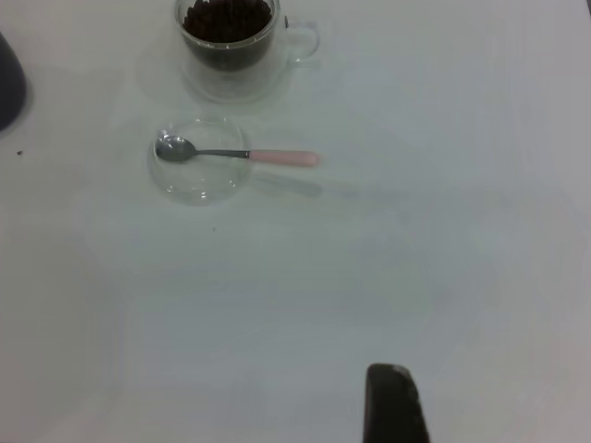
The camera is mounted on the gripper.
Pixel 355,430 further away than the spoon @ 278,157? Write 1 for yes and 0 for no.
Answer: 0
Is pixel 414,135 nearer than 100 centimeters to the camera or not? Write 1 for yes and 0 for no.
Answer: 1
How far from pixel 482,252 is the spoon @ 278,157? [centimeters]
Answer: 17.7 centimeters
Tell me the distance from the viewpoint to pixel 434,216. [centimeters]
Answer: 51.7 centimeters
